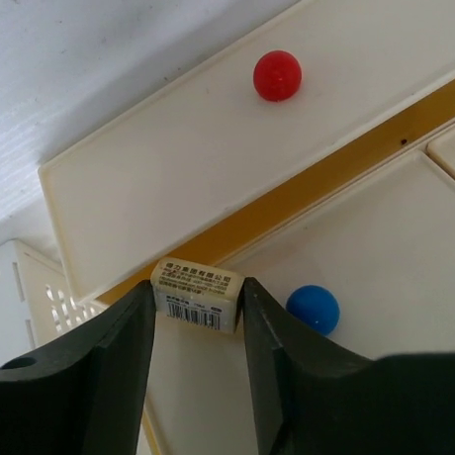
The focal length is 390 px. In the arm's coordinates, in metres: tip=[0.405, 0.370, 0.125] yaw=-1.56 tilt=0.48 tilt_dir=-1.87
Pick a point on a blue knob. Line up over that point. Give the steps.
Blue knob: pixel (312, 309)
Spot straight below the gripper: (199, 287)
Error right in the picture ≈ 0.031 m
Error up in the picture ≈ 0.005 m (measured in the arm's xy plane; from this camera angle, the point appears below the landing spot)
Picture right, in the arm's axes = (cos(yaw), sin(yaw)) = (cos(-1.56), sin(-1.56)) = (0.011, -1.000)
Picture up, in the arm's axes = (-sin(yaw), cos(yaw)) = (1.000, 0.011)
Move = error right × picture right + error up × picture up = 0.031 × (0.011, -1.000) + 0.005 × (1.000, 0.011) = (0.005, -0.031) m
Target = tip + move = (0.405, 0.370) + (0.005, -0.031) = (0.410, 0.339) m
Distance to move = √(0.005² + (-0.031)²) = 0.031 m
Lined up already (within 0.02 m)? 0.031 ≥ 0.02, so no
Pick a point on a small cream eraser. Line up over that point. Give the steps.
Small cream eraser: pixel (196, 295)
Spot straight below the gripper: (199, 287)
Error right in the picture ≈ -0.005 m
Error up in the picture ≈ 0.014 m (measured in the arm's xy plane; from this camera angle, the point appears below the landing spot)
Picture right, in the arm's axes = (cos(yaw), sin(yaw)) = (cos(-1.56), sin(-1.56)) = (0.011, -1.000)
Picture up, in the arm's axes = (-sin(yaw), cos(yaw)) = (1.000, 0.011)
Move = error right × picture right + error up × picture up = -0.005 × (0.011, -1.000) + 0.014 × (1.000, 0.011) = (0.014, 0.005) m
Target = tip + move = (0.405, 0.370) + (0.014, 0.005) = (0.419, 0.375) m
Distance to move = √(0.014² + 0.005²) = 0.015 m
Lined up already (within 0.02 m)? 0.015 < 0.02, so yes
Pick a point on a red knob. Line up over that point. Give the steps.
Red knob: pixel (277, 75)
Spot straight below the gripper: (199, 287)
Error right in the picture ≈ 0.058 m
Error up in the picture ≈ 0.041 m
Picture right, in the arm's axes = (cos(yaw), sin(yaw)) = (cos(-1.56), sin(-1.56)) = (0.011, -1.000)
Picture up, in the arm's axes = (-sin(yaw), cos(yaw)) = (1.000, 0.011)
Move = error right × picture right + error up × picture up = 0.058 × (0.011, -1.000) + 0.041 × (1.000, 0.011) = (0.042, -0.058) m
Target = tip + move = (0.405, 0.370) + (0.042, -0.058) = (0.447, 0.312) m
Distance to move = √(0.042² + (-0.058)²) = 0.072 m
Lined up already (within 0.02 m)? 0.072 ≥ 0.02, so no
